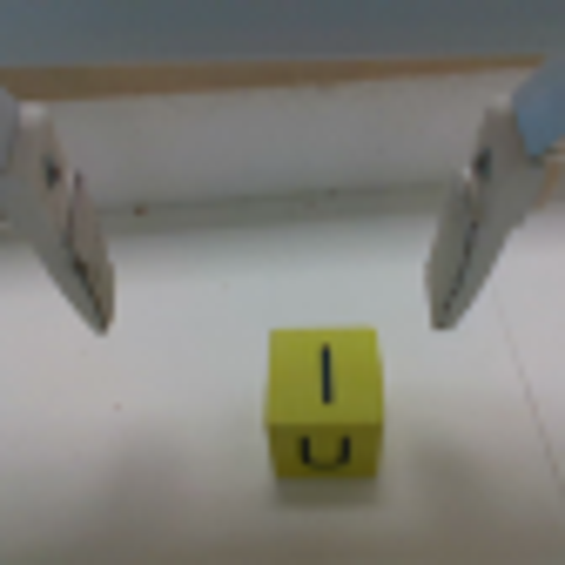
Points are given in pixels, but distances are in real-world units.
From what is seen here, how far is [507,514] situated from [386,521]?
0.037m

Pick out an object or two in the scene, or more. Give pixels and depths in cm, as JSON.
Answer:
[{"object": "yellow cube", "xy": [326, 400], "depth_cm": 20.5}]

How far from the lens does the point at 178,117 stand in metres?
0.279

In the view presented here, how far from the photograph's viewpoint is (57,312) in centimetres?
27.0

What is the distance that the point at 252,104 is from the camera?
0.911ft

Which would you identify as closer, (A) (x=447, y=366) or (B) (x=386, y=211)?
(A) (x=447, y=366)

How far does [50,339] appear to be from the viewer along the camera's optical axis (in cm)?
26.2

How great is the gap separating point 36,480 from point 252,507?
6.9cm

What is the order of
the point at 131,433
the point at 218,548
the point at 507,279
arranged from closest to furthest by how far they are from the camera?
the point at 218,548, the point at 131,433, the point at 507,279

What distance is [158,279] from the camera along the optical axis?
279 mm

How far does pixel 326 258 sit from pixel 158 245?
69 mm

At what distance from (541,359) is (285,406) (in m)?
0.103

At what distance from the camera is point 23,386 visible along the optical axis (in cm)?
24.9

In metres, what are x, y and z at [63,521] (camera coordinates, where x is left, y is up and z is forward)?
(0.069, -0.073, 0.218)

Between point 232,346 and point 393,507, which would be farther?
point 232,346

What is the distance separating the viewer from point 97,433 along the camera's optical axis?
0.237 meters

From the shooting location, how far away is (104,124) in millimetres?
278

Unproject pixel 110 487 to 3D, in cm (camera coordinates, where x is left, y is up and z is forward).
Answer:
(5.6, -6.5, 22.5)
